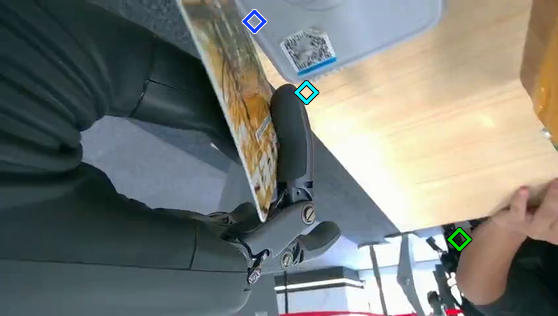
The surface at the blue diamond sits 6.3 inches from the camera.
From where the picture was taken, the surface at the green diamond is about 68.4 inches away.
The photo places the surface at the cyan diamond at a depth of 8.9 inches.
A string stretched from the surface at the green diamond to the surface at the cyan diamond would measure 76.5 inches.
